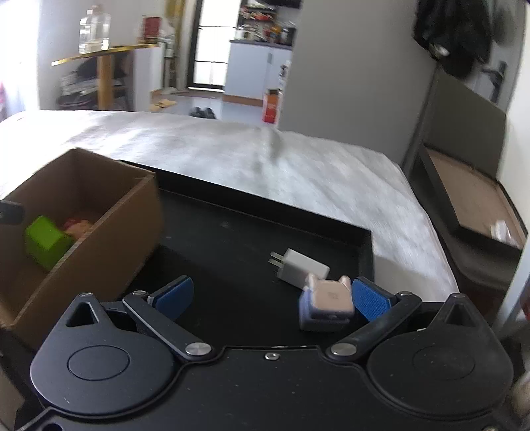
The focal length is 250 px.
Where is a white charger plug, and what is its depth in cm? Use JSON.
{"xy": [303, 267], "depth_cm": 24.8}
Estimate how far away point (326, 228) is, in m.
0.331
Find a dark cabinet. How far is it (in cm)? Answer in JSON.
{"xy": [470, 206], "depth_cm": 50.6}
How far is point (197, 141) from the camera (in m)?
0.567
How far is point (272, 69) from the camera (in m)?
2.387
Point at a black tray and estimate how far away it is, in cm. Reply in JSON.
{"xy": [363, 245], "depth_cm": 32.0}
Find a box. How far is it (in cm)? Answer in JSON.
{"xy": [109, 229], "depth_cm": 17.2}
